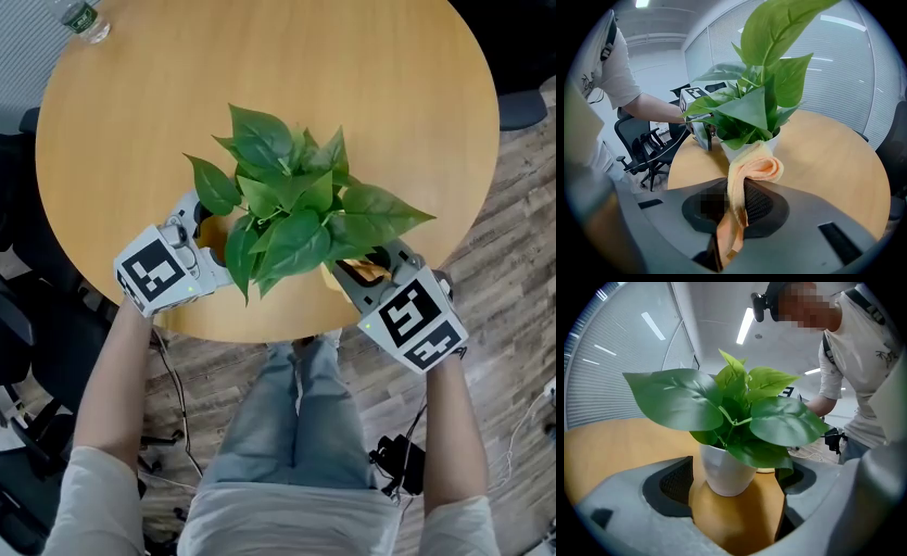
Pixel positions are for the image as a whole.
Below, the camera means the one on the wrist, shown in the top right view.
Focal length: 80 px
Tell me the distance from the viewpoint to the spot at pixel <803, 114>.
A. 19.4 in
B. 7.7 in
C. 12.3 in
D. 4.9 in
A
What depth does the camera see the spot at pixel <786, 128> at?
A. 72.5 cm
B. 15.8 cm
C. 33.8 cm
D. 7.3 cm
C
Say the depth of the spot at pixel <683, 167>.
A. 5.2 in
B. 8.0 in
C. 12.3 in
B
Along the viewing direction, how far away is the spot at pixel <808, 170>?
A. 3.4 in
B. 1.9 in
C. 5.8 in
C
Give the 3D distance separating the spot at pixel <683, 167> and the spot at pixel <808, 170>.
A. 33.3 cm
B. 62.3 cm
A
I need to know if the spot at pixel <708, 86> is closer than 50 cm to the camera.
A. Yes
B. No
B
